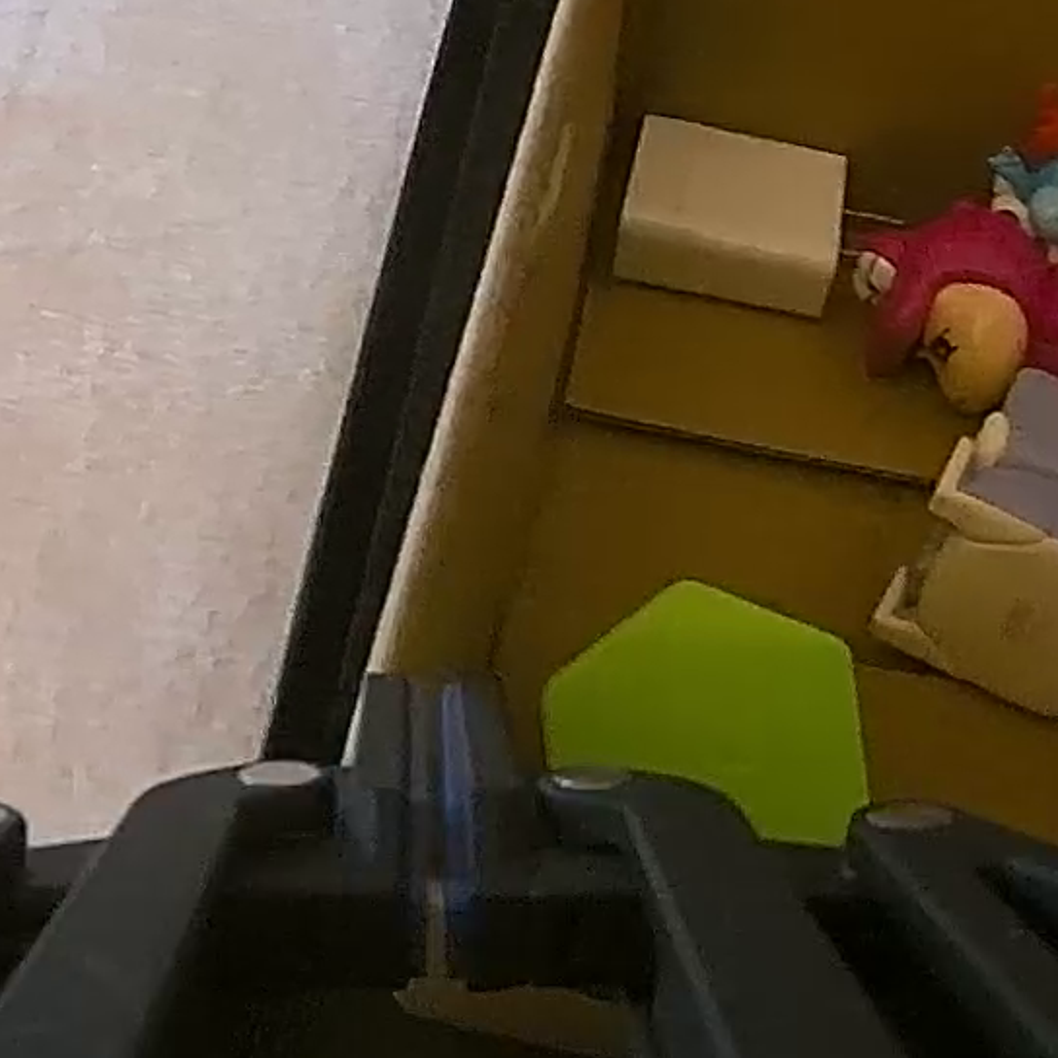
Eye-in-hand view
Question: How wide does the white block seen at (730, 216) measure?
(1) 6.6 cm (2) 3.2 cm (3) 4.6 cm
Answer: (3) 4.6 cm

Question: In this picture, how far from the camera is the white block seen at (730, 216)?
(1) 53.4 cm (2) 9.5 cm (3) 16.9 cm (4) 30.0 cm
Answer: (4) 30.0 cm

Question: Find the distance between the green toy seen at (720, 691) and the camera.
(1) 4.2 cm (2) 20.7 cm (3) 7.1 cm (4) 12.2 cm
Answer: (2) 20.7 cm

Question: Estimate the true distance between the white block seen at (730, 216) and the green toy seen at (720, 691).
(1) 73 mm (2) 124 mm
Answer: (2) 124 mm

